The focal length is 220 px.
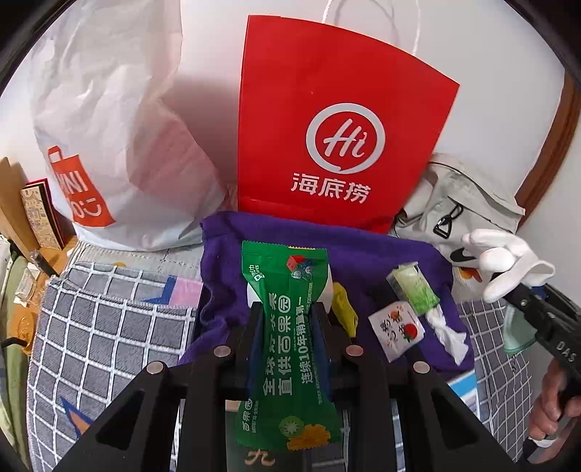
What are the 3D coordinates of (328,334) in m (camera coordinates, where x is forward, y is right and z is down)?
(0.088, 0.017, 0.035)

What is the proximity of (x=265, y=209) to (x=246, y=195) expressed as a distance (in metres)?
0.032

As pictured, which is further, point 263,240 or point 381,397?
point 263,240

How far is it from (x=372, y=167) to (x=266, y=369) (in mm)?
228

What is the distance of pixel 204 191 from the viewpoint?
246 mm

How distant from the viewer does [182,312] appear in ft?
0.727

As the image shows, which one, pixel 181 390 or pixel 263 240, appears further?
pixel 263 240

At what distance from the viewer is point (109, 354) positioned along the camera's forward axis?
0.554 ft

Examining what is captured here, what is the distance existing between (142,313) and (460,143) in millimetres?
580

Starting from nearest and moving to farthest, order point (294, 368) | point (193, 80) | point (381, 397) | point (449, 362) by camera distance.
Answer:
point (381, 397) < point (294, 368) < point (449, 362) < point (193, 80)

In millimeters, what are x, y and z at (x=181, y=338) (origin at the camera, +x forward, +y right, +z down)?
(204, -111, 91)

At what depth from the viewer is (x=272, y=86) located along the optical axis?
16.4cm

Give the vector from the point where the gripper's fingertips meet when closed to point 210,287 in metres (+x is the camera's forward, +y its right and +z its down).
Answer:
(0.078, -0.075, 0.000)

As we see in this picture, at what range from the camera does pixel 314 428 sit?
0.269 feet

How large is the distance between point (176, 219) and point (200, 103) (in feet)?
0.597

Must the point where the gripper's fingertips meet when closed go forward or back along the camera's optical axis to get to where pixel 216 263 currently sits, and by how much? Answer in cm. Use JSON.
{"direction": "forward", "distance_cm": 10.4}

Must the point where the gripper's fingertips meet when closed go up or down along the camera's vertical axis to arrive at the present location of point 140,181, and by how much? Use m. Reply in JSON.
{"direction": "up", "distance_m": 0.095}

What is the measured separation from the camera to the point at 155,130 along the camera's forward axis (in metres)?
0.145

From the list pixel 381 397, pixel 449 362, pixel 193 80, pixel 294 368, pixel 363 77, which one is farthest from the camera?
pixel 193 80

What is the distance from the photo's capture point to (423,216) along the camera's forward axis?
0.303 metres

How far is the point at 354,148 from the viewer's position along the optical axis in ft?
0.694

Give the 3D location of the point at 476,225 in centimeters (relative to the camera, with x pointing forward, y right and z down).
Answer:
(27.0, 31.7, -4.4)

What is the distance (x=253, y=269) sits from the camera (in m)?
0.128

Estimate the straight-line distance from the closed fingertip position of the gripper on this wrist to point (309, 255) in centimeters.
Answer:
3.7

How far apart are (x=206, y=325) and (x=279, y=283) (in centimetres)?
11.0

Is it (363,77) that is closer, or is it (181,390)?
(181,390)
